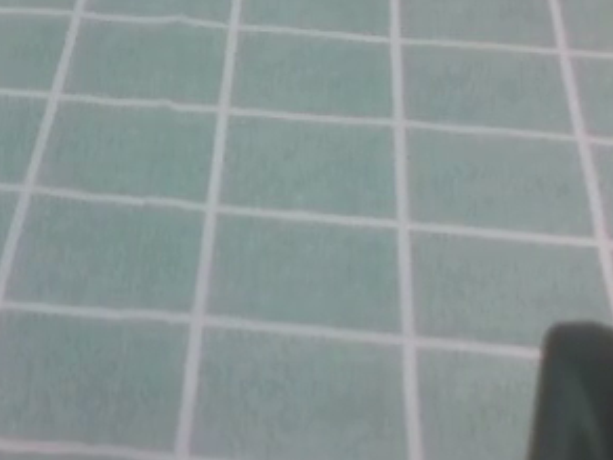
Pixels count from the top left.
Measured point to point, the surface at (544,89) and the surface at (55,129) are 139 millimetres apart.
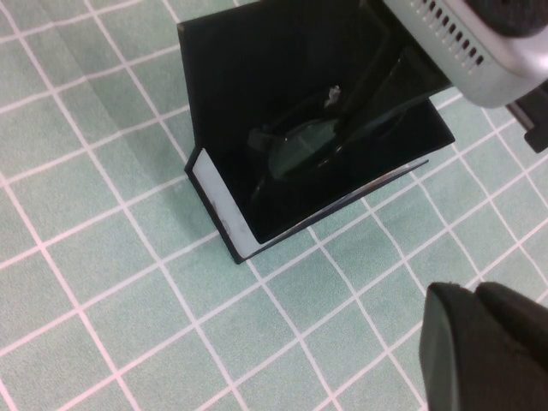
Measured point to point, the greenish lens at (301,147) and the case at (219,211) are 61 millimetres apart.
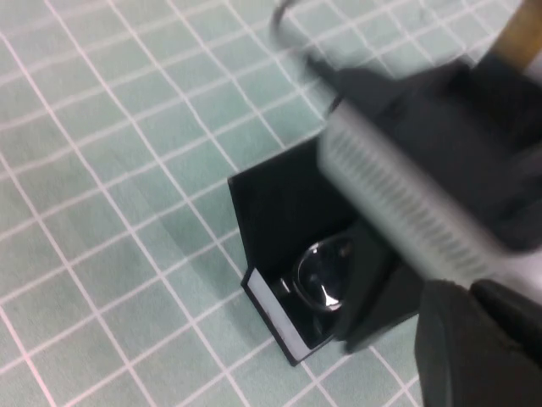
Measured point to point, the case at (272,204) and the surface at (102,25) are 245 millimetres apart.
